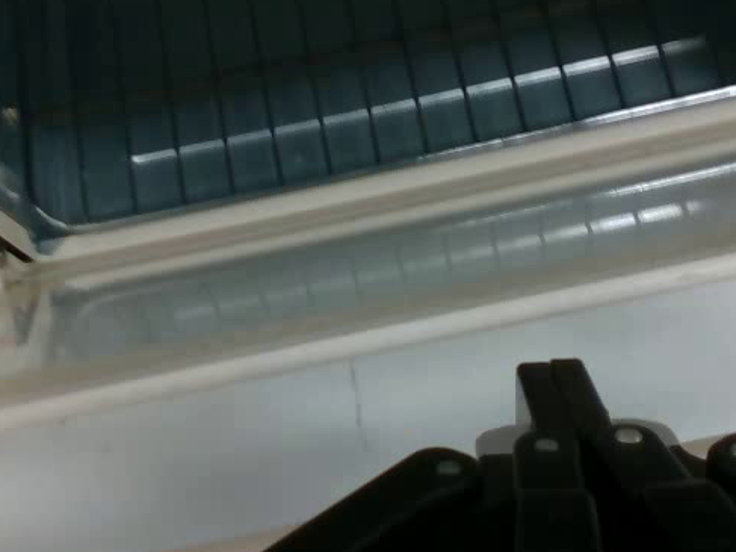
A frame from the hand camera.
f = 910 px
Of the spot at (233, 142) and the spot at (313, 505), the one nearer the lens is the spot at (313, 505).
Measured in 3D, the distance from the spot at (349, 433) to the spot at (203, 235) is 4.9 inches.
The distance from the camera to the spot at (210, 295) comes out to 17.4 inches.
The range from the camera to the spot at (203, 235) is 17.8 inches.
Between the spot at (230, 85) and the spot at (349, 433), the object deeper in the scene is the spot at (230, 85).
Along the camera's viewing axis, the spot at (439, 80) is 18.3 inches out.
